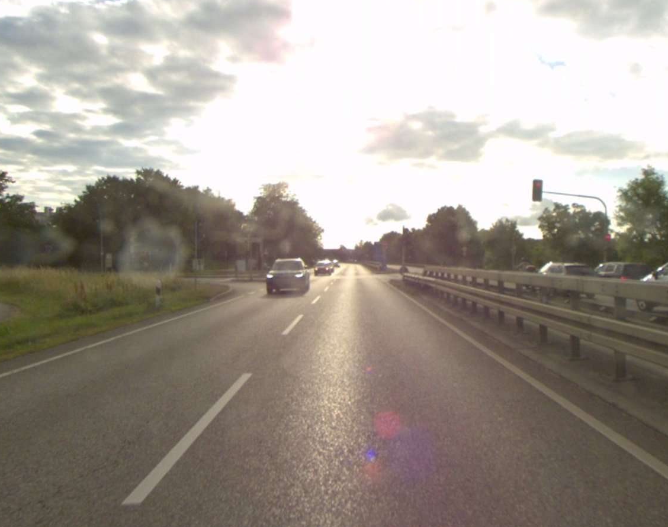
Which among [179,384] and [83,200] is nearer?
[179,384]

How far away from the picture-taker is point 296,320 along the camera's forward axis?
14696 millimetres

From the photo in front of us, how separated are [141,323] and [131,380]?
7.54 m

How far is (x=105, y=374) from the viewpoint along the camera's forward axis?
8.32 meters

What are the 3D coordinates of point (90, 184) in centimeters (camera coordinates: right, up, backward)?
(-2891, 938, -6577)

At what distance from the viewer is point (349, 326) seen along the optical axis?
13.4m

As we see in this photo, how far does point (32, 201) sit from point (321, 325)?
2988 inches

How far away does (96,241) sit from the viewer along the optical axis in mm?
61746

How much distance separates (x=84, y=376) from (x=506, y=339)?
7422 mm

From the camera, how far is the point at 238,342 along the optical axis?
11.1 metres

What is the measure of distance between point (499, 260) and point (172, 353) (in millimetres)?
63367

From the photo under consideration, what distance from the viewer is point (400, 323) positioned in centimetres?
1351

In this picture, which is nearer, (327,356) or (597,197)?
(327,356)

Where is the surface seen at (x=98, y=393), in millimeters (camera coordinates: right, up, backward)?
(-3064, -1705, -7166)

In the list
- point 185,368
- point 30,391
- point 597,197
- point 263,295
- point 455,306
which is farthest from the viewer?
point 597,197

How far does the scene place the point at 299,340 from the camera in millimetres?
11159

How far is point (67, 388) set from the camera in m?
7.57

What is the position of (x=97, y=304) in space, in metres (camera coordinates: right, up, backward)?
(-8.73, -1.56, -20.36)

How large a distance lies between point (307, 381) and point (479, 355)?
3190 millimetres

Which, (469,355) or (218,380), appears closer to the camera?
(218,380)

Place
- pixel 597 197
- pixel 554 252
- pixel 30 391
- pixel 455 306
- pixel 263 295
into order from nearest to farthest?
pixel 30 391, pixel 455 306, pixel 263 295, pixel 597 197, pixel 554 252

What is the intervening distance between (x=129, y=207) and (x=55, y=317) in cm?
4925

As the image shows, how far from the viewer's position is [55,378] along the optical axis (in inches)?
317
